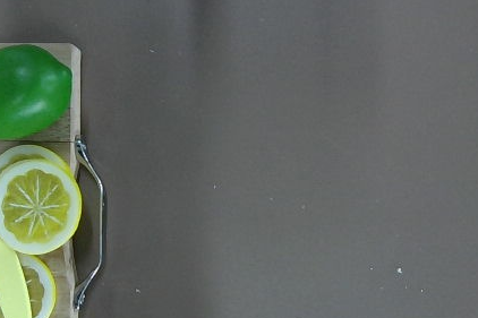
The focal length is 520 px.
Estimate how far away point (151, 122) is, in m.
0.359
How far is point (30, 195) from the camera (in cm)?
33.1
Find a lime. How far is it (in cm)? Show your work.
Location: (14, 89)
Edge pixels: (15, 44), (15, 139)
Span in the image = 139 - 44 = 95 px
Actual span ≈ 5.6 cm
Depth = focal length · actual span / span in the image = 520 · 5.6 / 95 = 30.7 cm
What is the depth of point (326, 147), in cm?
35.4
